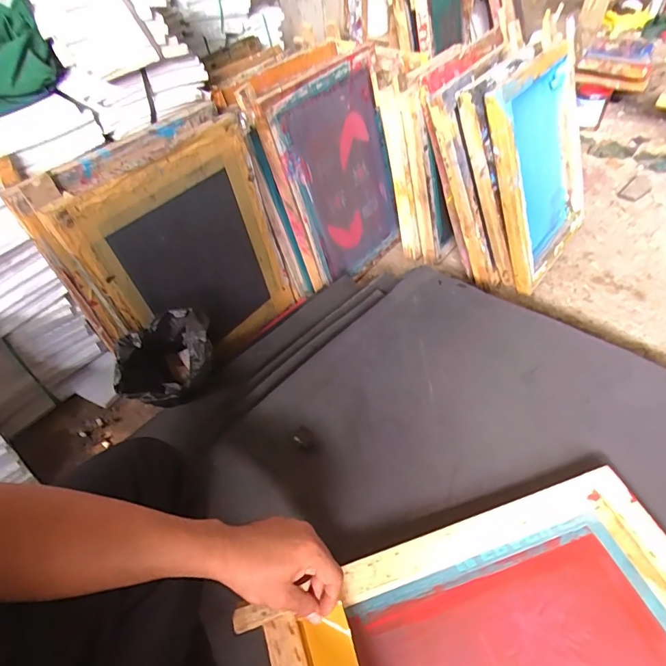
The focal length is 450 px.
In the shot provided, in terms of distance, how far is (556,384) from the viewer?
72.2cm

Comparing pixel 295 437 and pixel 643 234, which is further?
pixel 643 234

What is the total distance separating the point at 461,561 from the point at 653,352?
665 millimetres

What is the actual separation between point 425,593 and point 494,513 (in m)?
0.13

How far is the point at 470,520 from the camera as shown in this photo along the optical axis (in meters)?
0.56

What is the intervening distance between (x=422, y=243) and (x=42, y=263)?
81.6 centimetres

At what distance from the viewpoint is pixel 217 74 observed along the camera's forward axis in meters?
1.02

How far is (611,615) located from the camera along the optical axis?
20.08 inches

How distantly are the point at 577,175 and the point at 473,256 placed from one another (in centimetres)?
39.3

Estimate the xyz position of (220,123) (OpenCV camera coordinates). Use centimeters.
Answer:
(-19.0, -35.4, 75.5)

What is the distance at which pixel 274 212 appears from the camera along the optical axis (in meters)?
0.91

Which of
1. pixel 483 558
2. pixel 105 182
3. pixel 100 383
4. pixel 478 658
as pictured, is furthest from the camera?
pixel 100 383

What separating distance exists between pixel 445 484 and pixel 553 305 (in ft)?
1.97

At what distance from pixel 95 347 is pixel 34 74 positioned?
0.49 m

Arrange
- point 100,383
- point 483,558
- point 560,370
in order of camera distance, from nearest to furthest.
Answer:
1. point 483,558
2. point 560,370
3. point 100,383

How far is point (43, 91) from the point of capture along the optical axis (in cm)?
66.7

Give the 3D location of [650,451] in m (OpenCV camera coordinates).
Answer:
(0.454, 0.170, 0.638)

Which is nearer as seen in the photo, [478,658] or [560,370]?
[478,658]

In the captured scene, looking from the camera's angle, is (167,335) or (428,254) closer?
(167,335)

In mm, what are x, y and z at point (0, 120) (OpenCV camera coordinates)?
(-476, -304, 638)

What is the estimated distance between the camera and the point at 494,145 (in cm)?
87.7

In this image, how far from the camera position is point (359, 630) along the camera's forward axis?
1.688 ft

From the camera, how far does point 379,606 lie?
53.0cm
